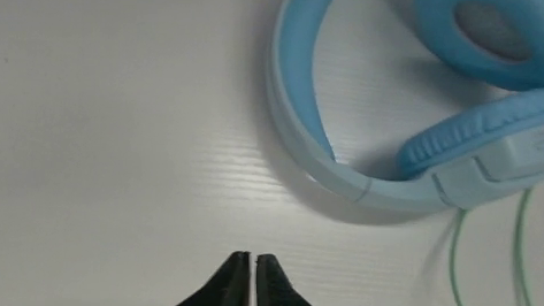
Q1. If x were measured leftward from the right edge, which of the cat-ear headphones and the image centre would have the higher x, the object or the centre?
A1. The centre

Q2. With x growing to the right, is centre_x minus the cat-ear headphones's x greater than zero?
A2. No

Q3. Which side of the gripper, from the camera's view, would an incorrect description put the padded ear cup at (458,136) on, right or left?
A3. Left

